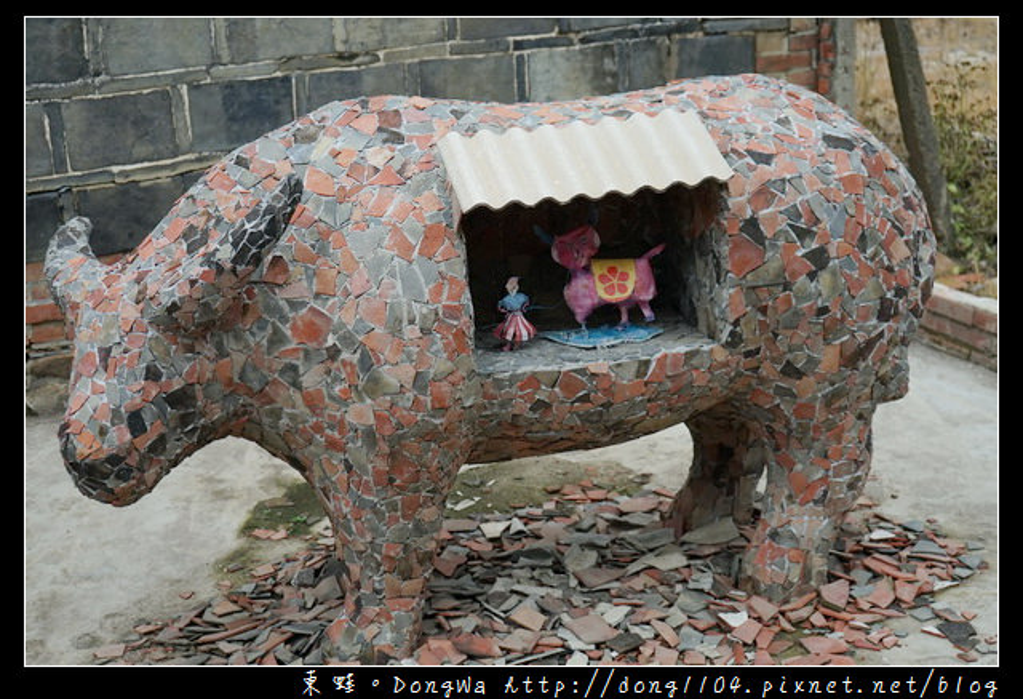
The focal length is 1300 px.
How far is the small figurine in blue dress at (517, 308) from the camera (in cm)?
432.8
